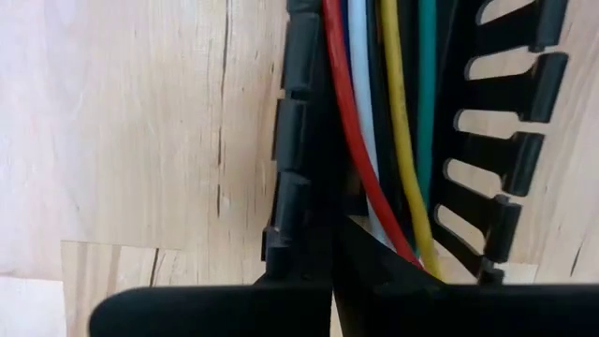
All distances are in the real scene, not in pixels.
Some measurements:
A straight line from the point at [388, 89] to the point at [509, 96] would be 3.0 cm long.
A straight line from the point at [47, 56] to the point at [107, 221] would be 5.1 cm long.
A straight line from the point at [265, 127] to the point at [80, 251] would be 7.5 cm long.
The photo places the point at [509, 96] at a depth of 7.0 cm.
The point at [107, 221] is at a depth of 9.8 cm.
